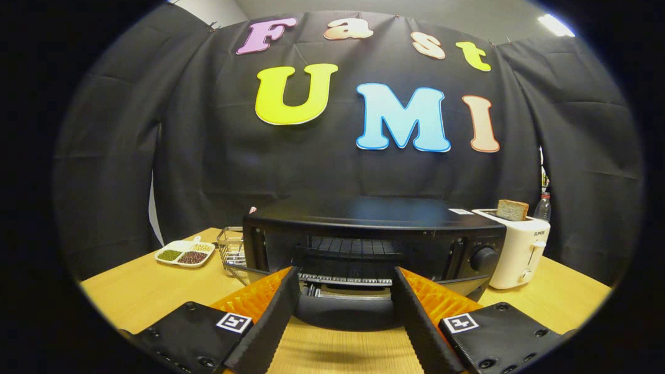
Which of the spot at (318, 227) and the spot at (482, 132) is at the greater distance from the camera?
spot at (482, 132)

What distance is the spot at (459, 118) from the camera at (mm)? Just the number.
678

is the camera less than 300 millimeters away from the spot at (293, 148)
No.

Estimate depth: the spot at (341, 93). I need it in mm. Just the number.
701

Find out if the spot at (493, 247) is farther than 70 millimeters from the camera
Yes.

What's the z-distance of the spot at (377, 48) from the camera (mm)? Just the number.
705

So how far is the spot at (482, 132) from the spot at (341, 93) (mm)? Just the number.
617

